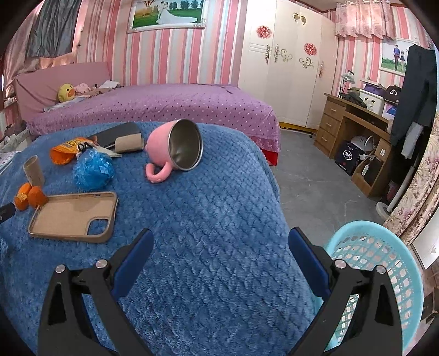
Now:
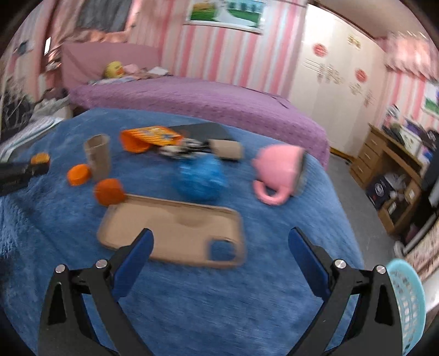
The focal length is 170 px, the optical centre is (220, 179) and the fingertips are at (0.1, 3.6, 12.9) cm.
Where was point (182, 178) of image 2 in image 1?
[75, 174]
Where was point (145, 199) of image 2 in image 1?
[57, 197]
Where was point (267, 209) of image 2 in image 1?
[151, 187]
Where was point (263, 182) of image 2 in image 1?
[153, 163]
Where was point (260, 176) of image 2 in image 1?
[150, 158]
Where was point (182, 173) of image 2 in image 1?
[74, 169]
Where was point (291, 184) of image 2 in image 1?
[170, 157]
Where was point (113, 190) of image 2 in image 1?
[37, 194]
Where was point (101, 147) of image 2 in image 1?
[32, 164]
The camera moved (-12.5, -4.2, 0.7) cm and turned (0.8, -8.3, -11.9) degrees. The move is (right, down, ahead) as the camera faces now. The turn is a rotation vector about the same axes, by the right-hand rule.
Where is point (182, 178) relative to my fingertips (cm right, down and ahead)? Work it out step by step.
In image 1: (75, 174)
Lens distortion: too large to triangulate
Estimated depth ≈ 19.3 cm
Right of the camera = (x - centre x) · depth / focal length = (182 - 220) · 19.3 / 170 = -4.3 cm
Down from the camera = (y - centre y) · depth / focal length = (178 - 179) · 19.3 / 170 = -0.1 cm
Offset = (right, down, depth) - fingertips = (-4.3, -0.1, 19.3) - (0.1, 3.6, 12.9) = (-4.4, -3.7, 6.4) cm
Is that point where the fingertips would close? no
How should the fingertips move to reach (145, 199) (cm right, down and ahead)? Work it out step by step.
In image 1: (57, 197)
Lens distortion: too large to triangulate
Estimated depth ≈ 18.8 cm
Right of the camera ≈ -8.9 cm
Down from the camera ≈ 2.4 cm
Offset = (right, down, depth) - fingertips = (-8.9, 2.4, 18.8) - (0.1, 3.6, 12.9) = (-9.0, -1.2, 5.9) cm
Is that point where the fingertips would close? no
